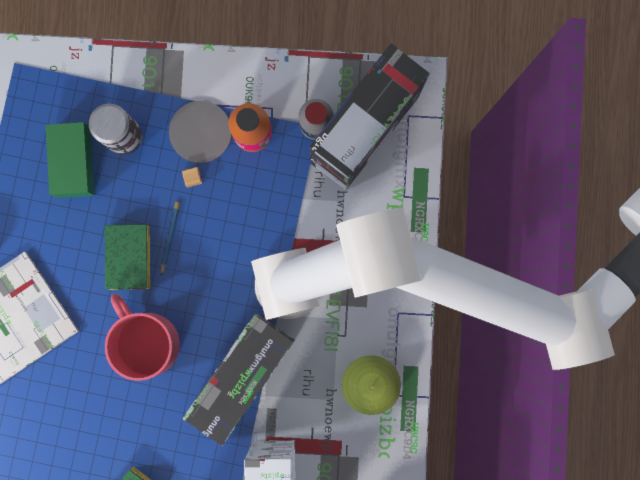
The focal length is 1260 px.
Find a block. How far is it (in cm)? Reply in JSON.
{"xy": [69, 160], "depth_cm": 173.1}
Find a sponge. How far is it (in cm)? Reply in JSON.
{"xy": [127, 257], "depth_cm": 174.6}
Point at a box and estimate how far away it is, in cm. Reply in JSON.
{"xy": [238, 379], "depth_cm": 167.4}
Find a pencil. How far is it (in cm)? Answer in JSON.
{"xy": [170, 236], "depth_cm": 177.3}
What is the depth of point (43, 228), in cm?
178.1
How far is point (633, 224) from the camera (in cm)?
145.3
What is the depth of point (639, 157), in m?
2.590
